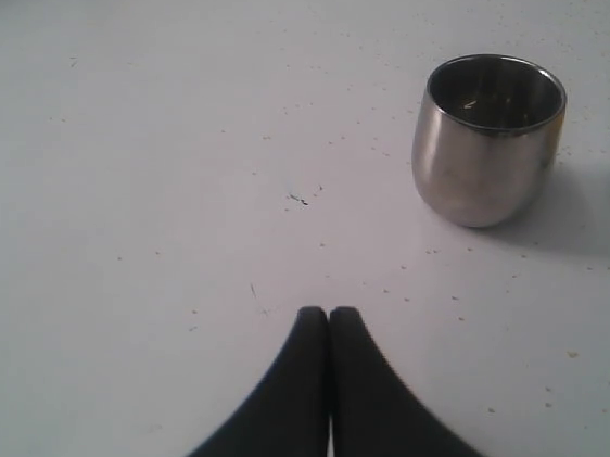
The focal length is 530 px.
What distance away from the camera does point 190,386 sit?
0.773 feet

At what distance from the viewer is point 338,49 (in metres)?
0.436

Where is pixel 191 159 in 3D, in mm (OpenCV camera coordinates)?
(-73, -45, 343)

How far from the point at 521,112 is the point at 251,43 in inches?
9.82

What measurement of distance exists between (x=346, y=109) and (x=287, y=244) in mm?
134

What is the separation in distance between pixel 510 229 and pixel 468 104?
0.241 feet

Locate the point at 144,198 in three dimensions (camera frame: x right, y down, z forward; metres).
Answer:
(-0.094, -0.018, 0.318)

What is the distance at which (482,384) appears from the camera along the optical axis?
0.753ft

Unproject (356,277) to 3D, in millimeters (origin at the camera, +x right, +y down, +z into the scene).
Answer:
(26, 25, 271)

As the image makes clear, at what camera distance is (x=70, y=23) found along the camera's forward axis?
0.490 metres

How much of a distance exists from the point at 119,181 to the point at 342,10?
0.909ft

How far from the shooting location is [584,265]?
0.888ft

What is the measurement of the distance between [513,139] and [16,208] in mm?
274

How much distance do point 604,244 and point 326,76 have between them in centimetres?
22.7

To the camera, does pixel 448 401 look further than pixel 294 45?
No

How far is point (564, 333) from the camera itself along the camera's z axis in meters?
0.244

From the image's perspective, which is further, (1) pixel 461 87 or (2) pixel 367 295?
(1) pixel 461 87

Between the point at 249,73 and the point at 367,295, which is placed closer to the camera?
the point at 367,295

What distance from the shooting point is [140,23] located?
0.484 meters

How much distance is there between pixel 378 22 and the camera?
46.7 centimetres

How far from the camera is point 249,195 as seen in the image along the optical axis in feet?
1.036

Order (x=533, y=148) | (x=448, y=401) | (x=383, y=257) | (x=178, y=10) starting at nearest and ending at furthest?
(x=448, y=401), (x=533, y=148), (x=383, y=257), (x=178, y=10)

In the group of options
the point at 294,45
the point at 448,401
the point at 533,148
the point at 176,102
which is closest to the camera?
the point at 448,401
